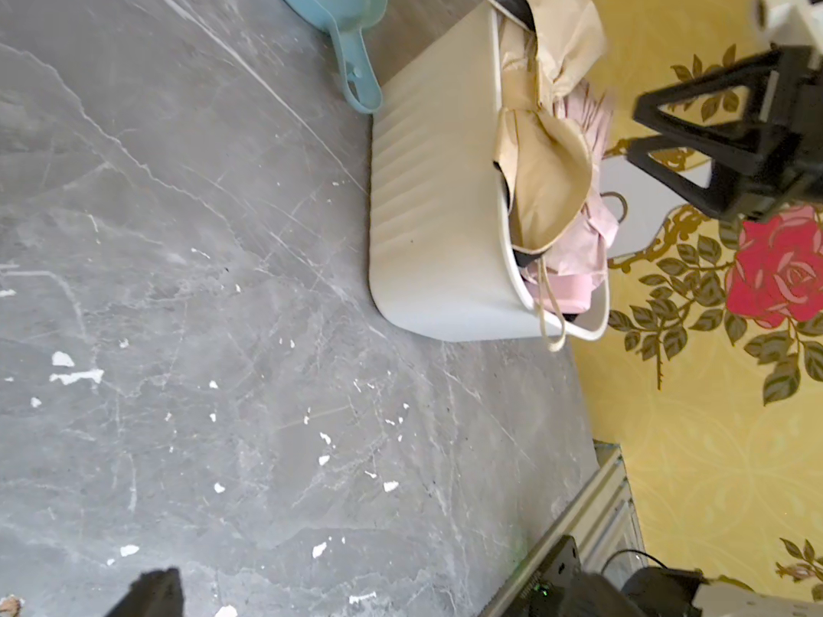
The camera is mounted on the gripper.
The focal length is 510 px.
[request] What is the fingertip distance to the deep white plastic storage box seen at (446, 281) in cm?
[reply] 26.8
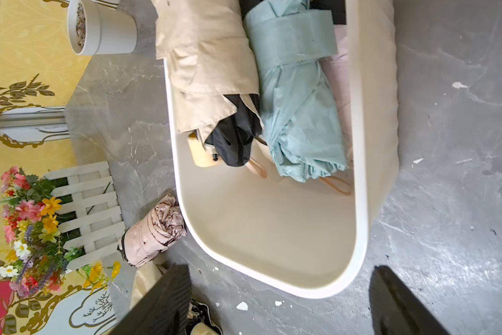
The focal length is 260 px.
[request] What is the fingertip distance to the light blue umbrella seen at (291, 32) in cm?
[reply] 14.7
